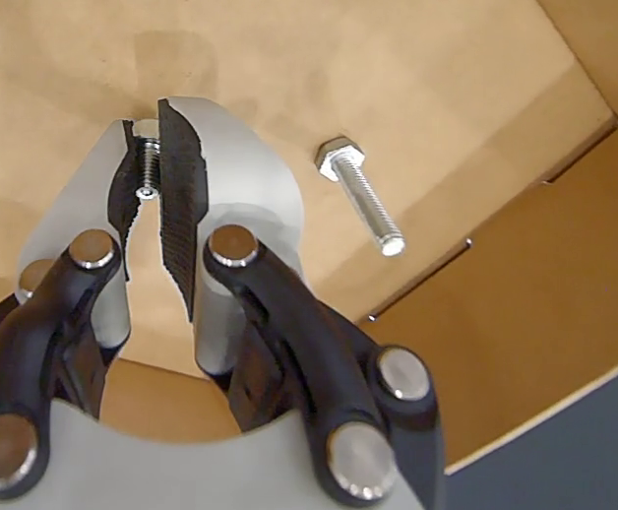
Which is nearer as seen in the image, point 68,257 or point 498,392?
point 68,257

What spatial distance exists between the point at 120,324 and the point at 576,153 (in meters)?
0.19

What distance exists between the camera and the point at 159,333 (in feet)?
0.68

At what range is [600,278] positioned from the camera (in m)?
0.19

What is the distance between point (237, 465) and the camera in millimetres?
64

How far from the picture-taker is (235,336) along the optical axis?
91mm

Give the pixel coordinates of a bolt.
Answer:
(146, 172)

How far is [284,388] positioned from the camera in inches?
3.11

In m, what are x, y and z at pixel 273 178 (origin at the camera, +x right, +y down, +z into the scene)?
(-0.008, -0.015, 0.101)

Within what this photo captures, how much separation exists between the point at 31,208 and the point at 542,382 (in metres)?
0.19

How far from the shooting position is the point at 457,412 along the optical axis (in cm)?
21.5

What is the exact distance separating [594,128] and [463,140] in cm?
5.7

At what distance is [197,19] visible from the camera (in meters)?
0.11

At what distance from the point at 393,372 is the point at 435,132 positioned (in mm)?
112

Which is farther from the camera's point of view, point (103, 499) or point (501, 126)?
point (501, 126)

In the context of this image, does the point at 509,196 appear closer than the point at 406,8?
No

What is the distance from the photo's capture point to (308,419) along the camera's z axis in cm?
7.1

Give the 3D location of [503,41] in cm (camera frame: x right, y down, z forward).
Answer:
(6.1, -6.5, 15.1)
